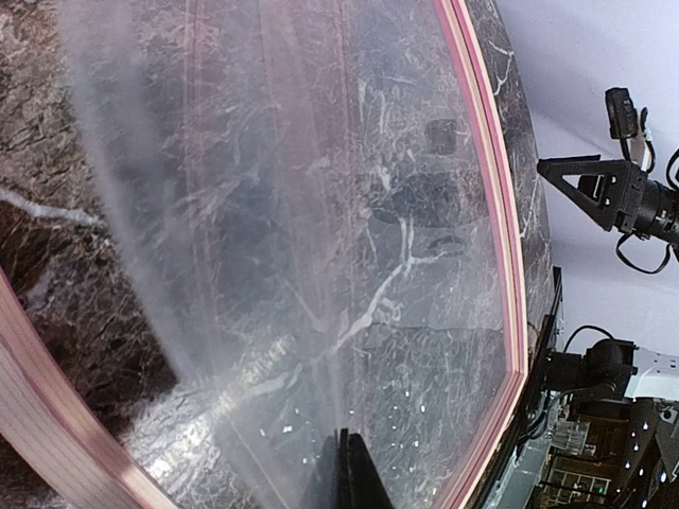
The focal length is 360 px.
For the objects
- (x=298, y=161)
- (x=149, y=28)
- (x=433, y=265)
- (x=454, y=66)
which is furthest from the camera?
(x=454, y=66)

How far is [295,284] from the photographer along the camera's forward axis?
0.138m

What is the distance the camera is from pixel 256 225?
124 mm

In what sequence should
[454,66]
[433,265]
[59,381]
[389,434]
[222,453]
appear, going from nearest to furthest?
[59,381] → [222,453] → [389,434] → [433,265] → [454,66]

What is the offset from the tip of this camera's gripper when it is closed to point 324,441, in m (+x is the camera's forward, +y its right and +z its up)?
(0.058, -0.005, -0.030)

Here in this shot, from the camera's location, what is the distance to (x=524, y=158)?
389mm

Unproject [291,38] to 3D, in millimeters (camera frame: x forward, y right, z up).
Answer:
(132, -16, 90)

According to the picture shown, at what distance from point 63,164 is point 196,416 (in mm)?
87

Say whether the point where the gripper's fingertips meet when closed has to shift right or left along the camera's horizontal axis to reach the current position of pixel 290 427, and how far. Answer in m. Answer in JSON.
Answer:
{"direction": "left", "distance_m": 0.019}

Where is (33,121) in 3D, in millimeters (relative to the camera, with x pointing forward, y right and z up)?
(69, -79, 36)

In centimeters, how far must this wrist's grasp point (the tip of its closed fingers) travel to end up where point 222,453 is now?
4.9

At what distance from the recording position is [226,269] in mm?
116

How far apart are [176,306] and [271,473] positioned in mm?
81

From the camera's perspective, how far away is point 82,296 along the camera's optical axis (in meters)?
0.083

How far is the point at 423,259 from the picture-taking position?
0.206 meters

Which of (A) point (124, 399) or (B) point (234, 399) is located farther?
(B) point (234, 399)

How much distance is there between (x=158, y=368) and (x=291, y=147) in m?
0.091

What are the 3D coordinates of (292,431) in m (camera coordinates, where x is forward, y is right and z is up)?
(0.137, -0.016, -0.072)

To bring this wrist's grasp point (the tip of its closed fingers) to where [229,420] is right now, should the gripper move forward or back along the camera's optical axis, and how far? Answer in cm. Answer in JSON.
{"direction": "forward", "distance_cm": 2.4}

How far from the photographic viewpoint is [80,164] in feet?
0.265

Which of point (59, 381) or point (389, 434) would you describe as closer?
point (59, 381)

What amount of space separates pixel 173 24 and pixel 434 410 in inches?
10.10

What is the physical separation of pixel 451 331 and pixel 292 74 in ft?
0.626

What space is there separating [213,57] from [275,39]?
0.031 metres

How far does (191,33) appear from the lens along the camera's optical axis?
0.101 m

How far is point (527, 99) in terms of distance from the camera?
45.5 centimetres

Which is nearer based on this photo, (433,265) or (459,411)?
(433,265)
